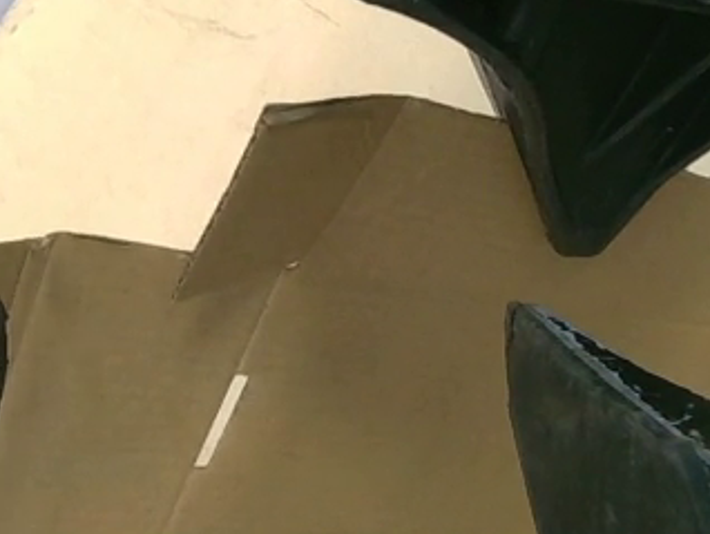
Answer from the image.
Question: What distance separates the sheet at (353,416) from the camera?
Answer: Approximately 21.9 centimeters

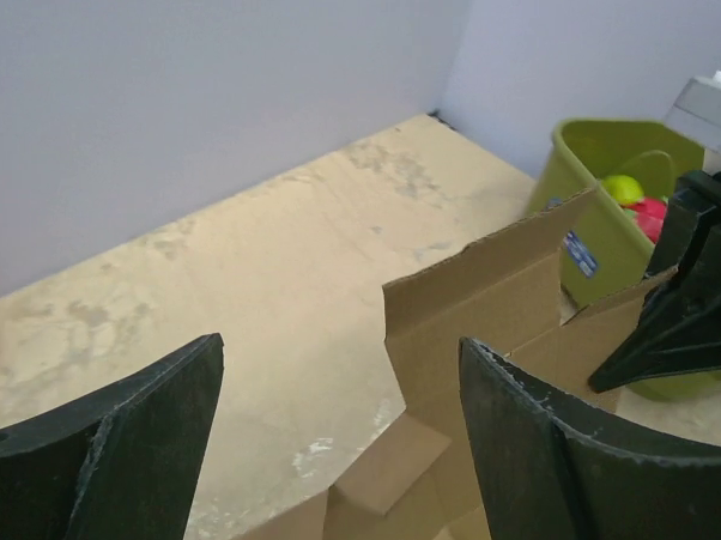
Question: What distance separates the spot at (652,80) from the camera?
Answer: Approximately 69.7 centimeters

